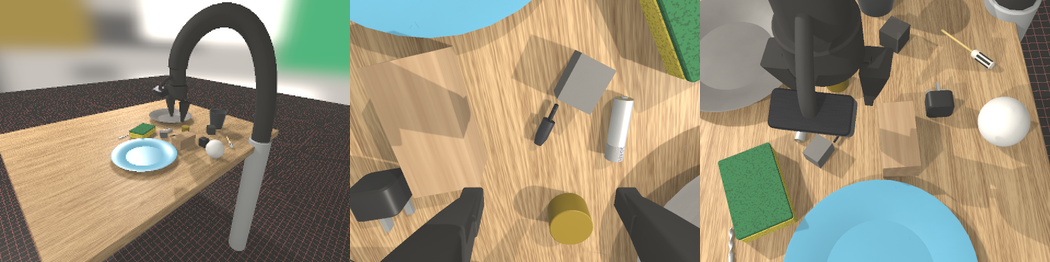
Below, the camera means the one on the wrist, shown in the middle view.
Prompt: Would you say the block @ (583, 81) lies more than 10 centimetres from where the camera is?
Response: yes

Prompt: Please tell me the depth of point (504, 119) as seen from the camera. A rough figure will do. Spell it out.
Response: twenty-one centimetres

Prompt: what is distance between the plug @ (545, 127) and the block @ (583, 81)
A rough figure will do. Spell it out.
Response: five centimetres

